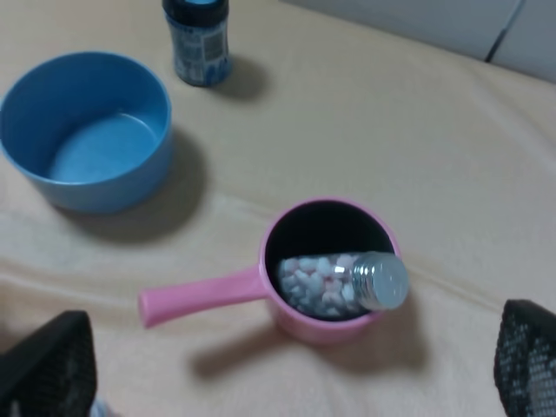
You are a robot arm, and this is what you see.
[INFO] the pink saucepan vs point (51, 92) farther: point (51, 92)
